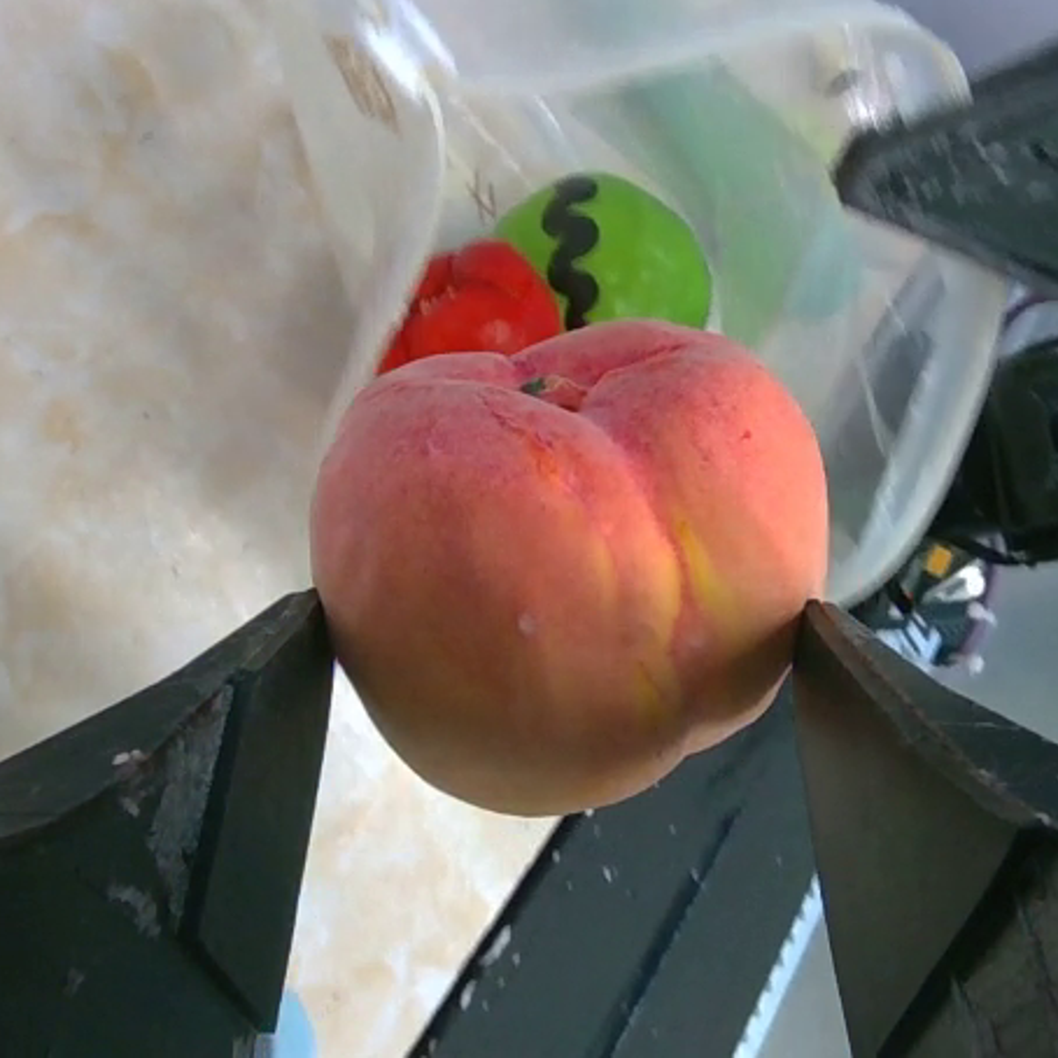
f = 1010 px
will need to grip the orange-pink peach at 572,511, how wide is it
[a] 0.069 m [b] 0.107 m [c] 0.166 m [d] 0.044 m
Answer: [a] 0.069 m
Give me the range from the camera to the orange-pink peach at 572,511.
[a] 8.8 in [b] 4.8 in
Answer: [b] 4.8 in
